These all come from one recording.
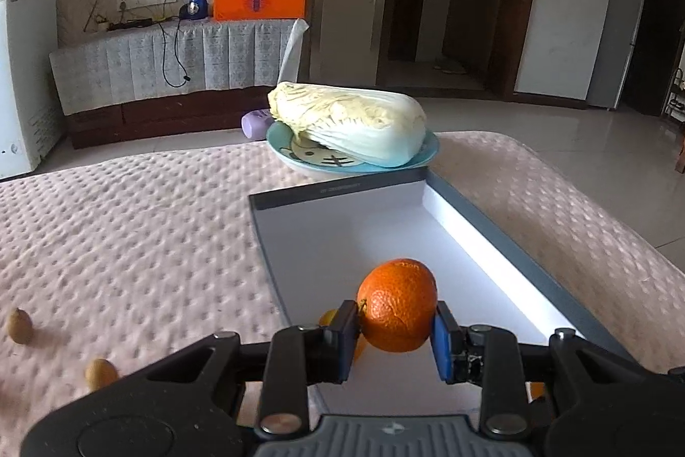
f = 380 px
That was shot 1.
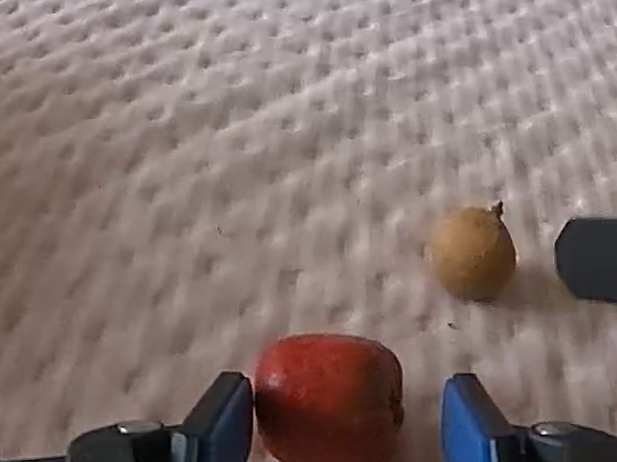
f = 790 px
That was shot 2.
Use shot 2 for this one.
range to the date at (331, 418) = 16 cm.
